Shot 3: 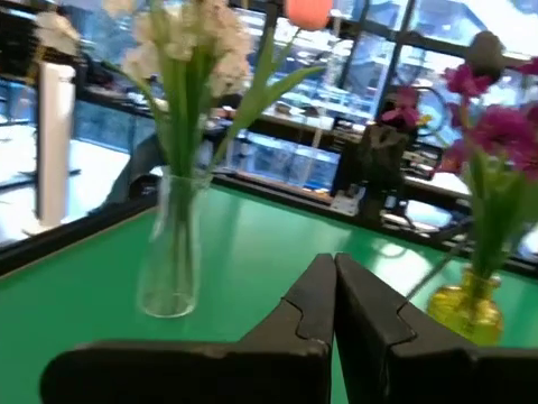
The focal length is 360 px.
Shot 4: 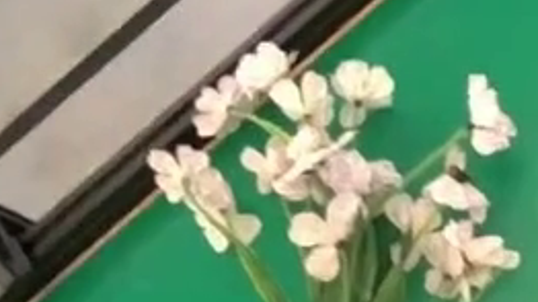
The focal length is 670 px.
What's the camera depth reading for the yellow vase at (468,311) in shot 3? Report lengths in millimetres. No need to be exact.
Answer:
288
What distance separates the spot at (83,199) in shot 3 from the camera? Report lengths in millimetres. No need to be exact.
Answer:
2687
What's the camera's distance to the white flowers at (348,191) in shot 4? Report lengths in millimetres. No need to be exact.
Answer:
297
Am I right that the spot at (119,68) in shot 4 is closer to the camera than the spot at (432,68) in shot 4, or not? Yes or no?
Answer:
no
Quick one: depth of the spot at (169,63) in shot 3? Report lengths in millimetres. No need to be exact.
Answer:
286
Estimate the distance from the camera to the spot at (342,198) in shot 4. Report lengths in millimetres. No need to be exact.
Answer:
296
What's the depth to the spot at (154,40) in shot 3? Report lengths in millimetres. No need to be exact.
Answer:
285
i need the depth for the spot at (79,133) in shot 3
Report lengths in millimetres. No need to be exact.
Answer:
3720
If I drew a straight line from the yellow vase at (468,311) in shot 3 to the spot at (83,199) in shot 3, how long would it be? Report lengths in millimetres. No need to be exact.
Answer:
2828
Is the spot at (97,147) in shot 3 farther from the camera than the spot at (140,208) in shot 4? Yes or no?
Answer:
yes
